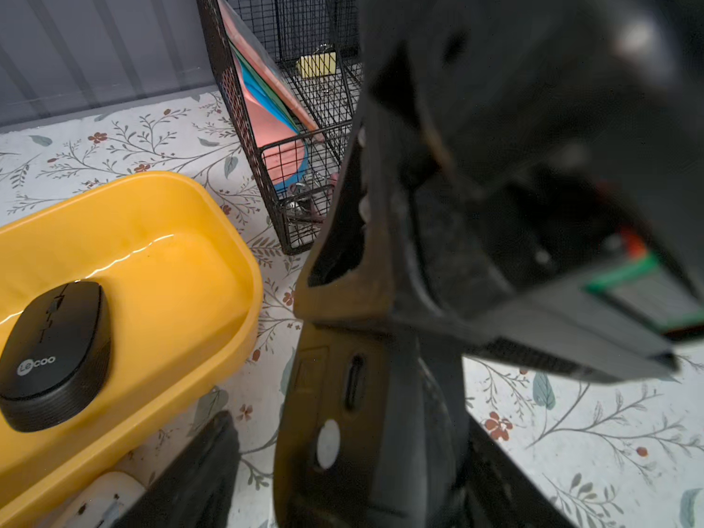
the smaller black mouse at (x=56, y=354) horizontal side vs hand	left
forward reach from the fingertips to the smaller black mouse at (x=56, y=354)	3.5 inches
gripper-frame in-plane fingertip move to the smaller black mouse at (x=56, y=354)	left: 7.0 inches; down: 2.4 inches
